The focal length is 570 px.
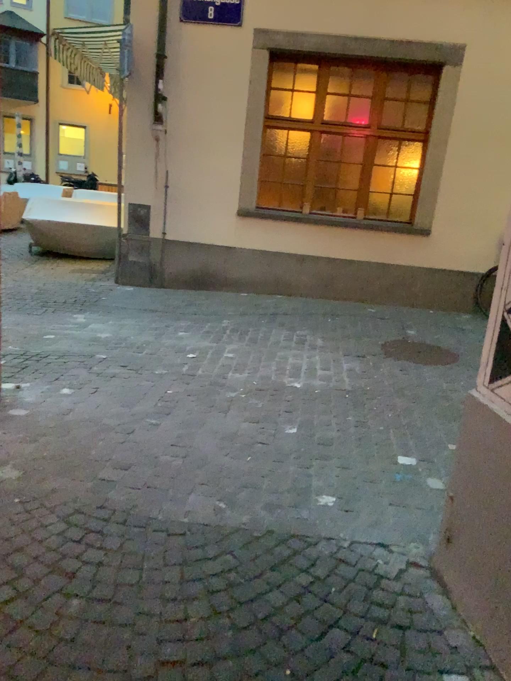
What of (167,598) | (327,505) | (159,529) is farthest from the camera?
(327,505)

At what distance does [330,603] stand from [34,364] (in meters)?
3.02

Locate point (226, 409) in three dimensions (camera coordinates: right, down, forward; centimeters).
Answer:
(-18, 49, 362)

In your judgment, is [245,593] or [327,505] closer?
[245,593]

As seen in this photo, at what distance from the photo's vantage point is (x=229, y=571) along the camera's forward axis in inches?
80.9

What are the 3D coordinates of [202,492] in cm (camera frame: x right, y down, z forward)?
(-24, 73, 259)

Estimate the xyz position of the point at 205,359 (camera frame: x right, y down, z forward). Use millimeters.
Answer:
(-409, 216, 4668)

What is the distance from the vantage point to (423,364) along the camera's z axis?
489cm

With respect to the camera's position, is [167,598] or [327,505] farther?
[327,505]

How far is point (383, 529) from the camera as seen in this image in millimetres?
2383

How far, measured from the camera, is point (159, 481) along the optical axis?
265cm

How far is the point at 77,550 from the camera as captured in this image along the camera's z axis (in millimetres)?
2076

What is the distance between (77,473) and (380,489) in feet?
4.70

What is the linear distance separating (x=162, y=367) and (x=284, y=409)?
1165 millimetres

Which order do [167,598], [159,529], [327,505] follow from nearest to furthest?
[167,598]
[159,529]
[327,505]

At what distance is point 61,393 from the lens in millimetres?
3619

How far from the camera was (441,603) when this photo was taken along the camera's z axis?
76.9 inches

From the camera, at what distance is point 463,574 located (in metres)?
1.88

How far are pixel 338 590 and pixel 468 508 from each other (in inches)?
21.2

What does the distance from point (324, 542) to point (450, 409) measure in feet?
6.42

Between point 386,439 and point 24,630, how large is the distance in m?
2.20

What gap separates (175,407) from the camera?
359 centimetres
